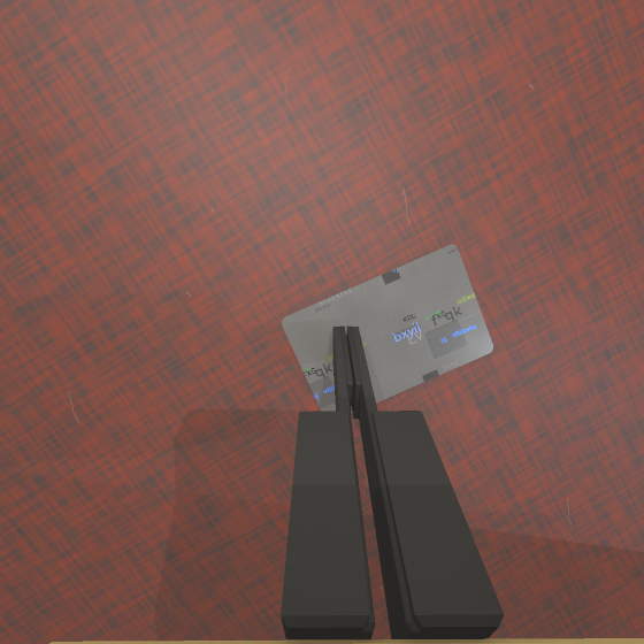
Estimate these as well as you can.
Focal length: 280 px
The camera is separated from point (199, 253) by 12.1 centimeters.
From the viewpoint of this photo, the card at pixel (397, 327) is 12.7 centimeters away.
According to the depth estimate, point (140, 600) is 13.6 centimeters from the camera.
